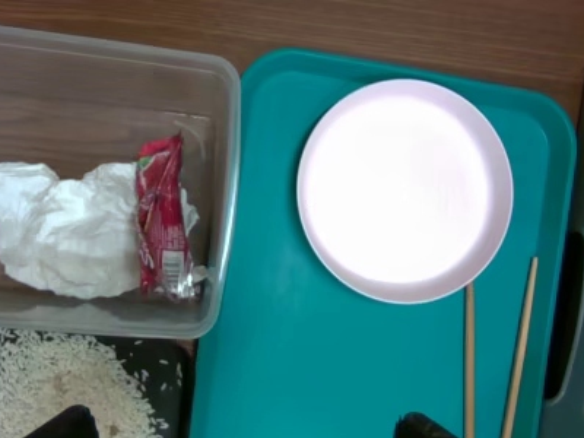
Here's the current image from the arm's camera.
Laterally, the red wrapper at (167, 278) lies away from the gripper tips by 6.1 cm left.
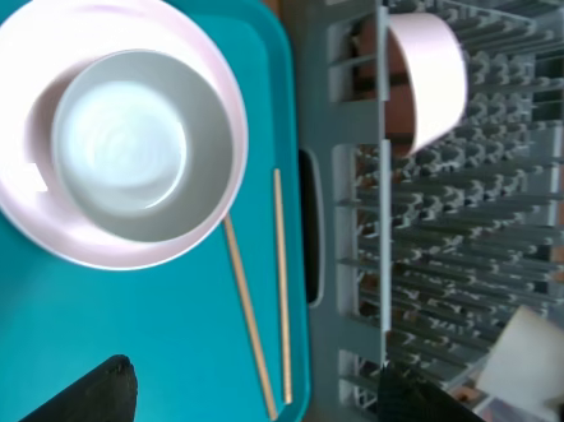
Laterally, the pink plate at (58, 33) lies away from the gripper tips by 12.7 cm left.
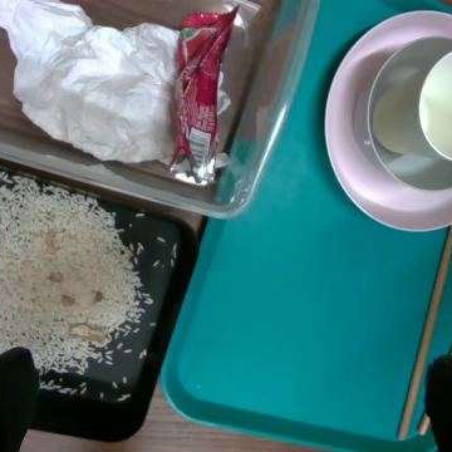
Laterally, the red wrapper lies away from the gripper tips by 2.2 cm left.
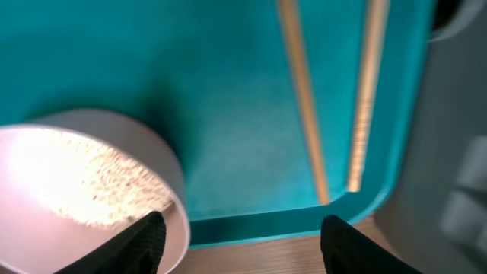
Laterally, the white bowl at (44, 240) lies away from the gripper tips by 13.7 cm left.
